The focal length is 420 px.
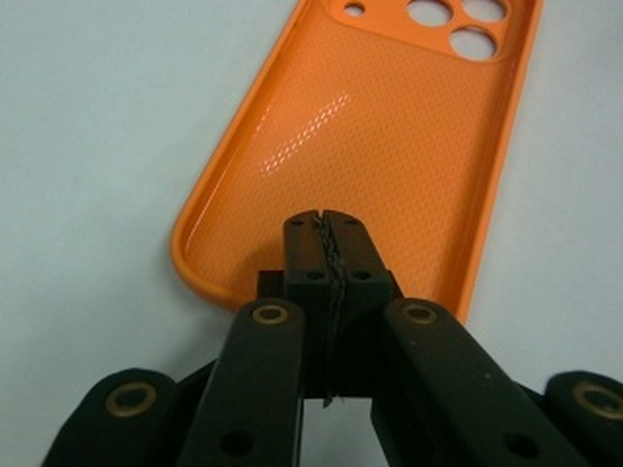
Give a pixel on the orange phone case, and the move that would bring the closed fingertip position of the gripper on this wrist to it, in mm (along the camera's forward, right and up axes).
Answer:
(372, 144), offset (18, 17, 35)

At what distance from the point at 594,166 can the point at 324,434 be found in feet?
0.376

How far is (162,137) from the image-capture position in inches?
5.10

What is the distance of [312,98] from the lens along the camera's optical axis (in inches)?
5.41

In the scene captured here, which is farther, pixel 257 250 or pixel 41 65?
pixel 41 65

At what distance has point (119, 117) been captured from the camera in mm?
132

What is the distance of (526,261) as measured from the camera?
0.121 metres

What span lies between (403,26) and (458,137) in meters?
0.050

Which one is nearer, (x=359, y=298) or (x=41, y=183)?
(x=359, y=298)

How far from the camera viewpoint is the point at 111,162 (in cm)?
12.4

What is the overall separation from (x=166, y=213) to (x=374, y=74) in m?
0.082

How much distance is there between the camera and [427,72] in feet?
0.476

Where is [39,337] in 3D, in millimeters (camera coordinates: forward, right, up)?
(102, -69, -27)

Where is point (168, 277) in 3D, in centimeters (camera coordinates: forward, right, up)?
(11.1, -3.9, -1.2)

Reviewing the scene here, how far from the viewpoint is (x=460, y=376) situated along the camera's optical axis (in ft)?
0.170

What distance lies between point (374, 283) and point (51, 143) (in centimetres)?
11.4

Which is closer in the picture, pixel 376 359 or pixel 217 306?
pixel 376 359

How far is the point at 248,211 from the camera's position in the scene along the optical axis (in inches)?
4.70
